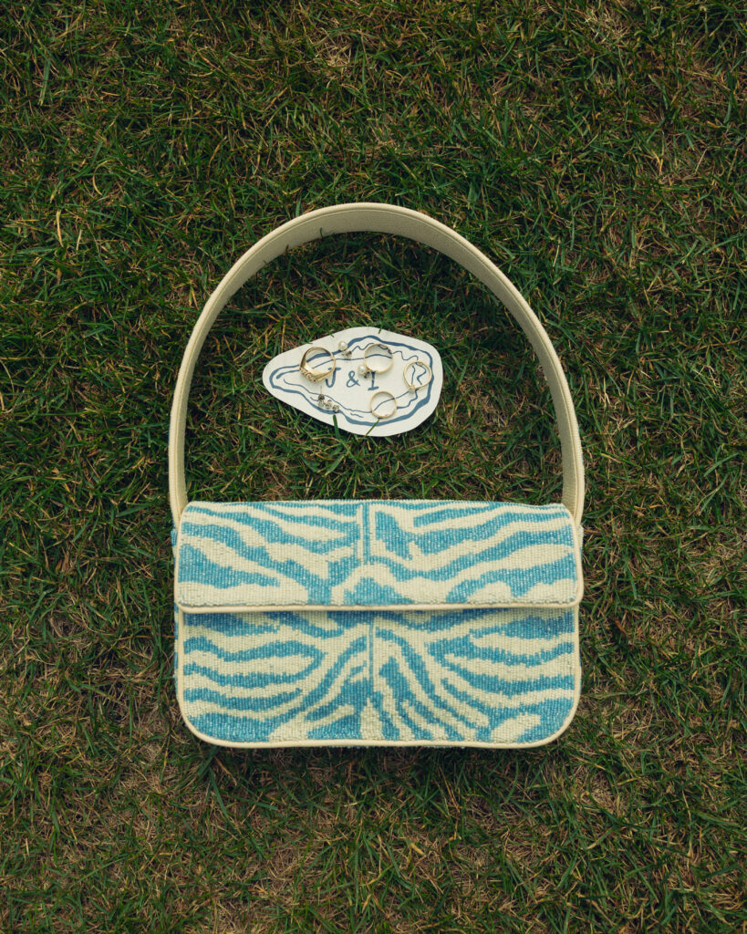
how far away is the spot at (598, 115) from the camera in this shot
Give it in cm. No need to be exact.
Answer: 67
What is the distance between the oyster-shaped ring dish at (361, 380) and the beaded handbag at (378, 581), measured point to point? Give it in cm. No need to be exact.
Answer: 15
Estimate, in the real 3D scene, the distance from the spot at (344, 362) to the purse flap at (377, 555). Give it in cm. No need to be exact.
Answer: 15
From this vantage point, how far off is the beaded handbag? Give it in cm. No need to be exact.
Answer: 57
Estimate the camera's range to the oyster-shaped ring dish. Give it in cm. No need to be exact.
Answer: 65
